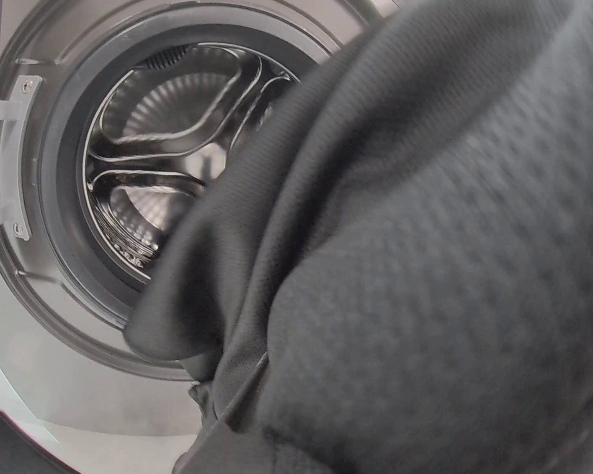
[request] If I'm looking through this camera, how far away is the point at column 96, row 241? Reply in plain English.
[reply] The point at column 96, row 241 sits 17.7 cm from the camera.
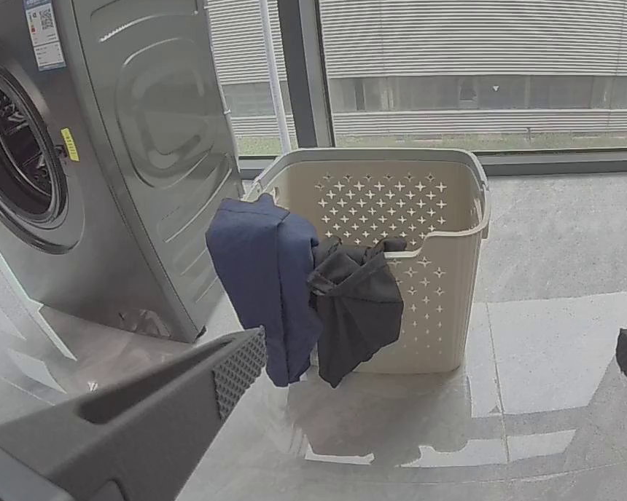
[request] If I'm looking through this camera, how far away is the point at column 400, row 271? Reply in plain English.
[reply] The point at column 400, row 271 sits 51.7 cm from the camera.
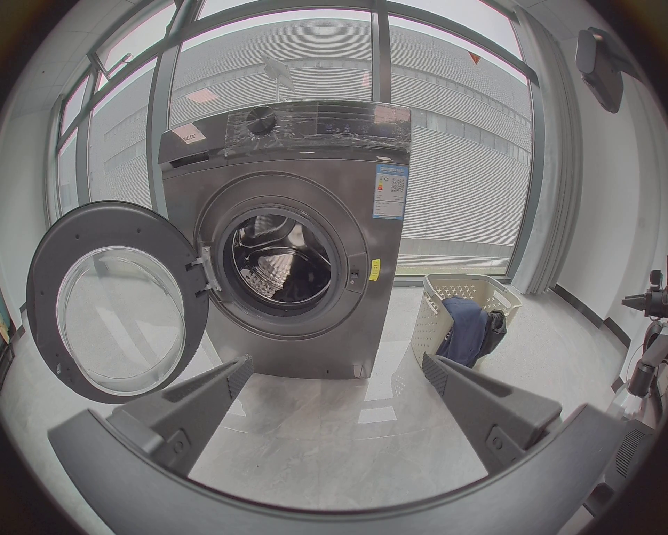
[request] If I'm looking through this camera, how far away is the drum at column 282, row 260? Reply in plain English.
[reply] The drum at column 282, row 260 sits 72.6 cm from the camera.
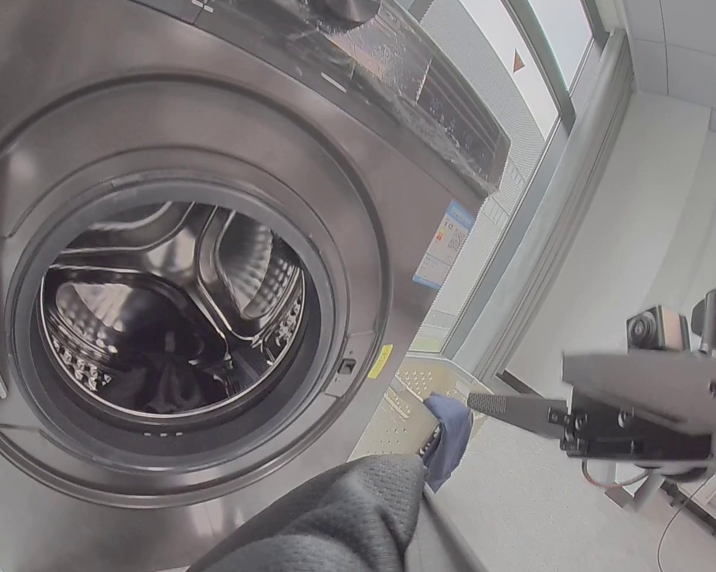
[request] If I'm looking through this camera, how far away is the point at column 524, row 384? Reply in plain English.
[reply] The point at column 524, row 384 sits 209.6 cm from the camera.
